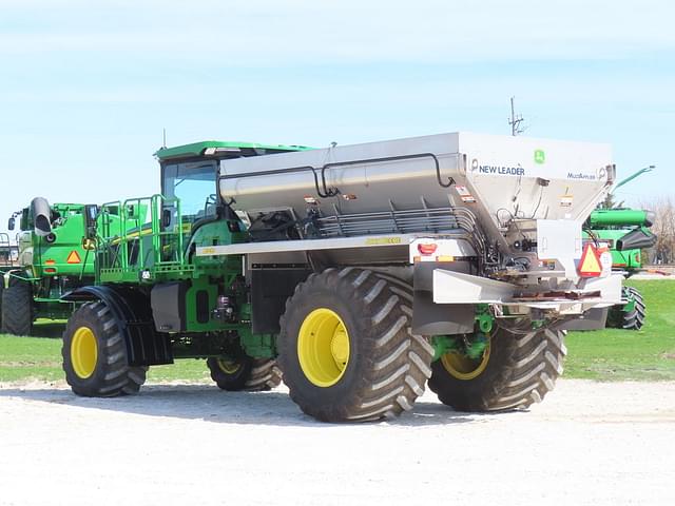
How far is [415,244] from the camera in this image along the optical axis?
11586 mm

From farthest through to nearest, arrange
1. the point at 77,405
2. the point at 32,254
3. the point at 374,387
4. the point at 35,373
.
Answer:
the point at 32,254, the point at 35,373, the point at 77,405, the point at 374,387

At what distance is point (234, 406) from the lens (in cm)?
1446

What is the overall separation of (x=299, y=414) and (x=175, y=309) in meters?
2.40

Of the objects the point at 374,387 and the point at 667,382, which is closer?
the point at 374,387

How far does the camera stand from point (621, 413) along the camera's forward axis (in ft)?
43.1

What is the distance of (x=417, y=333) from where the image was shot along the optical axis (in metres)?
11.6

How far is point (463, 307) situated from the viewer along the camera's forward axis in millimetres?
11883

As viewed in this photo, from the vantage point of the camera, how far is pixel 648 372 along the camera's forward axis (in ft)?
58.7

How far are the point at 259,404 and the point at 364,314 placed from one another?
3364 mm

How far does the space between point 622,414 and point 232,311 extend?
15.9 feet

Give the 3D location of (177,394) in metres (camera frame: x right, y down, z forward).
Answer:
(-2.16, 1.92, 16.19)

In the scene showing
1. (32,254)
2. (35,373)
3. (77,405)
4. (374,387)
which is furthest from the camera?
(32,254)

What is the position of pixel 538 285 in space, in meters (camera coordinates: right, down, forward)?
(2.06, 0.33, 12.27)

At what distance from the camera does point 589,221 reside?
1389 centimetres

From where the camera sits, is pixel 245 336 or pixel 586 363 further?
pixel 586 363

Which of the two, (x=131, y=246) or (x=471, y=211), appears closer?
(x=471, y=211)

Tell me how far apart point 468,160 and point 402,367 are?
2164 millimetres

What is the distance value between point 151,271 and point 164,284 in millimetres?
300

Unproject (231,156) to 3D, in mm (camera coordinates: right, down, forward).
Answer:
(-1337, -1217, 15094)

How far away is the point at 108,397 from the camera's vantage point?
15391 millimetres

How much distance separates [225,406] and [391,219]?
3.50 m

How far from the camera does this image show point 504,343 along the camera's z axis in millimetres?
13430
